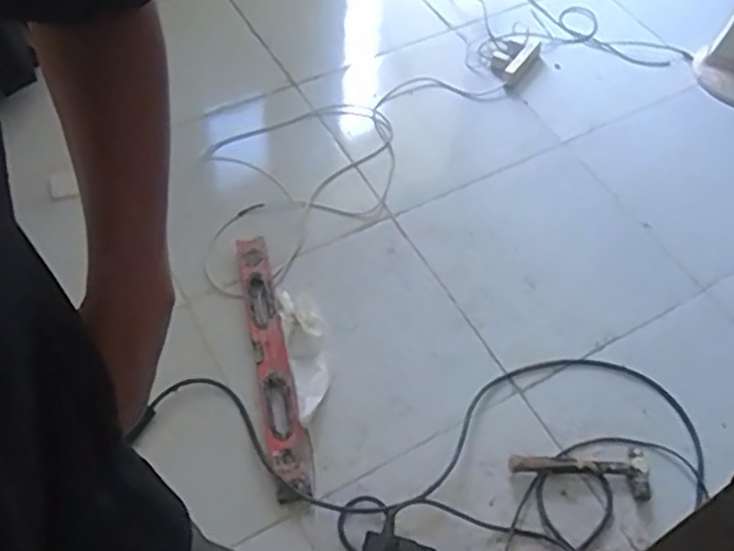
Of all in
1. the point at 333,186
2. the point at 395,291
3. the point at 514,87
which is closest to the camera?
the point at 395,291

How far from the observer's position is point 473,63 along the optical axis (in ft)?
6.857

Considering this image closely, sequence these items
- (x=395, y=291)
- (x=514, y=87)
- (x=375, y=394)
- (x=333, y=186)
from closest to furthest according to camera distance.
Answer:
(x=375, y=394)
(x=395, y=291)
(x=333, y=186)
(x=514, y=87)

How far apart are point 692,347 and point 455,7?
1200mm

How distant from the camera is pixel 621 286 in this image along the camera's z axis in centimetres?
170.0

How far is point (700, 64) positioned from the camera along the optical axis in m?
2.107

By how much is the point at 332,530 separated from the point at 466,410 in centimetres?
34.0

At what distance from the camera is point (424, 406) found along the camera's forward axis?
57.48 inches

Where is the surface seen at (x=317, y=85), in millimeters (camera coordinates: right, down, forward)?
(-135, -514, 2047)

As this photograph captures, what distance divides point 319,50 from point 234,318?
997 millimetres

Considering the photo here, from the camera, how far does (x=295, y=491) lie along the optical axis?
4.453 feet

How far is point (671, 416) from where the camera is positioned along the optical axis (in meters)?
1.492

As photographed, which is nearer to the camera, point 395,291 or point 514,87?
point 395,291

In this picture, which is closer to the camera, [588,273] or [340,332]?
[340,332]

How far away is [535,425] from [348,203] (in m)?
0.663

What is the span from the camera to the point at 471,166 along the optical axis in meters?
2.125

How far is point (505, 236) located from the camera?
5.664 ft

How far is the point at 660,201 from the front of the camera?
6.045 feet

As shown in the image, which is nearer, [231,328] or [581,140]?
[231,328]

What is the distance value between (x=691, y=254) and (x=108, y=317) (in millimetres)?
1551

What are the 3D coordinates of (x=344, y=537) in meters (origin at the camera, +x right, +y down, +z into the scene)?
(-0.039, 0.457, 1.314)

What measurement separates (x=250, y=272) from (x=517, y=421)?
62.5 centimetres

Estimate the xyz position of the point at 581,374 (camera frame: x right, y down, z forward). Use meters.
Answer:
(0.436, 0.201, 1.530)
